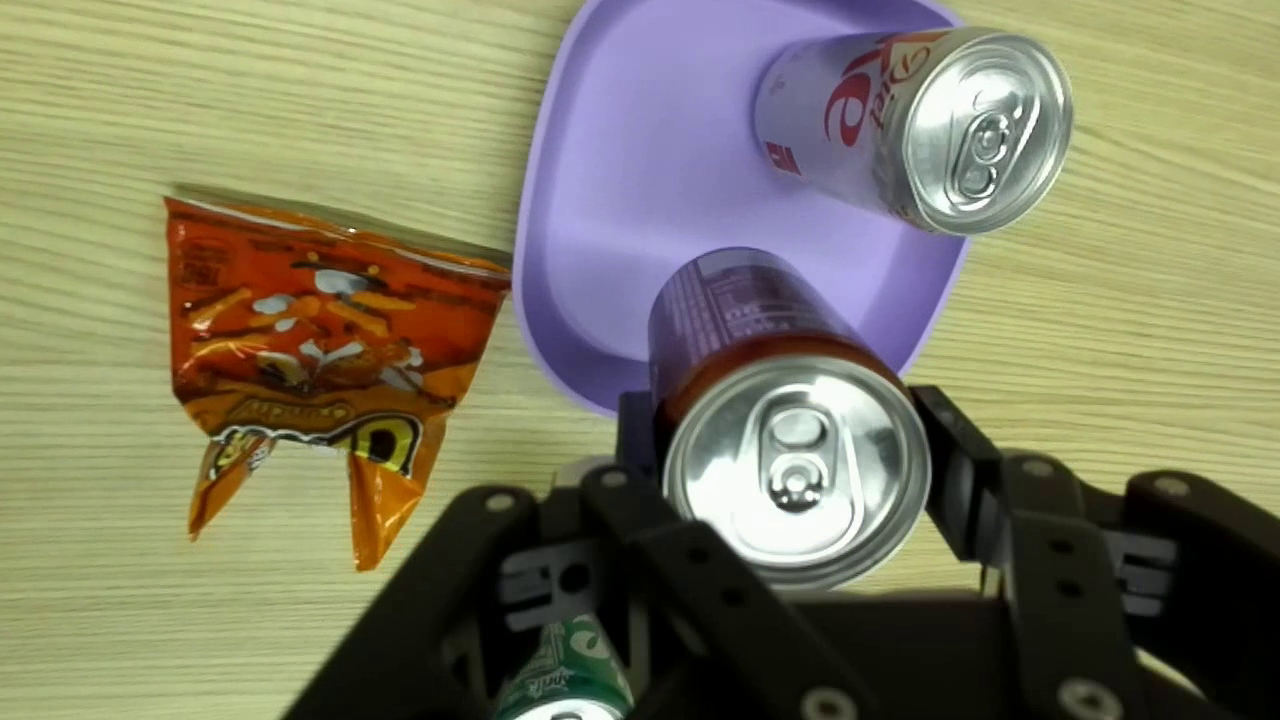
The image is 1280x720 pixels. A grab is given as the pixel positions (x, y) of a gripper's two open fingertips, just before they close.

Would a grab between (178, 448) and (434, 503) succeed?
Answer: Yes

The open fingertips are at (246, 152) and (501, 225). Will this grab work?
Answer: No

